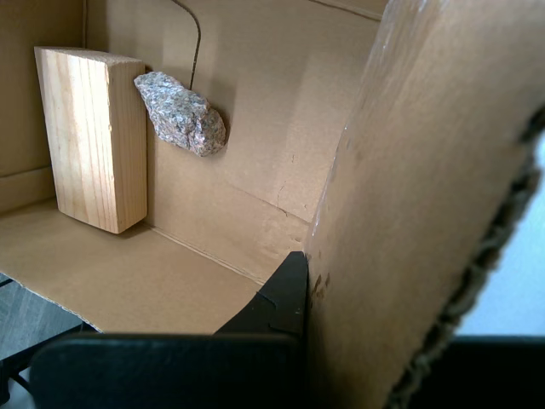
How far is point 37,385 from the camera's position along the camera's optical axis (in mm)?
36

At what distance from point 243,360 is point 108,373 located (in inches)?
0.58

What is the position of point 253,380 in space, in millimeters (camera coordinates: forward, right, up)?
(35, -3, -19)

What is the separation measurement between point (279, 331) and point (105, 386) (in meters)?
0.030

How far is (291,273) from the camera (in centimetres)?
8.6

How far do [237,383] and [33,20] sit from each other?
0.241 m

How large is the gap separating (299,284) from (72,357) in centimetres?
5.3

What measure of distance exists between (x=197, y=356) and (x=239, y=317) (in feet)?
0.097

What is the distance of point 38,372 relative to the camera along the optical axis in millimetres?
35

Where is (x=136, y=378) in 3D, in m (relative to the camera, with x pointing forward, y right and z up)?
(0.035, -0.015, -0.019)

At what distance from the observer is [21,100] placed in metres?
0.201

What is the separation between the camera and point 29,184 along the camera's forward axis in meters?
0.229

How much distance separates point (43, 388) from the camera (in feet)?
0.114

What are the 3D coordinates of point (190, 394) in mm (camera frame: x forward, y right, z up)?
(36, -10, -21)

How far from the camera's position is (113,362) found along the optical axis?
0.113 ft

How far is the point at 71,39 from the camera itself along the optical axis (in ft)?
0.692

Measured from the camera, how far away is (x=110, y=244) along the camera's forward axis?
24.1 cm

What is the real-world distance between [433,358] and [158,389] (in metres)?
0.031
